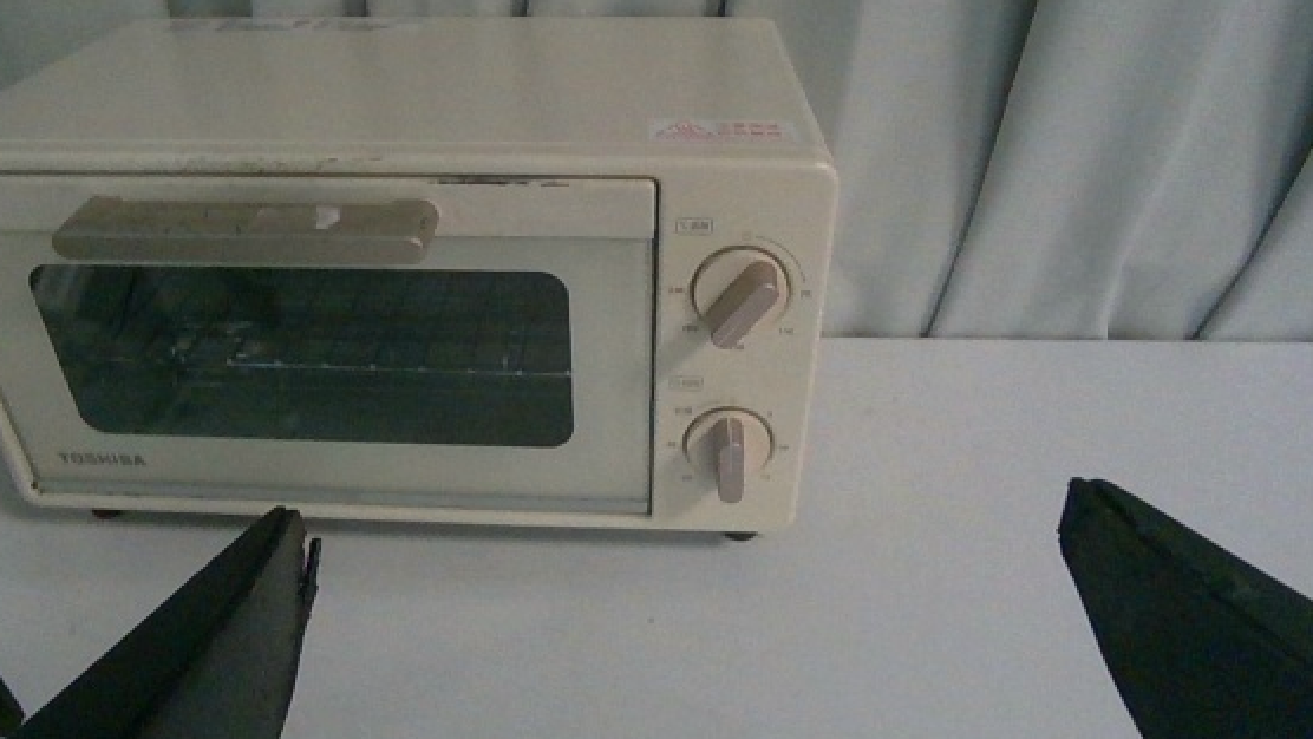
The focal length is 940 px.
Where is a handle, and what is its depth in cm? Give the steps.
Location: (246, 227)
Endpoints: (57, 231), (435, 234)
Apparent size = sqrt((435 - 57)^2 + (234 - 231)^2) = 378 px
Real size: about 13.5 cm
Distance from the camera = focal length * real size / apparent size = 940 * 13.5 / 378 = 33.6 cm
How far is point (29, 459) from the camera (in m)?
0.43
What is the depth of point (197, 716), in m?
0.08
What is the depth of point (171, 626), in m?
0.08
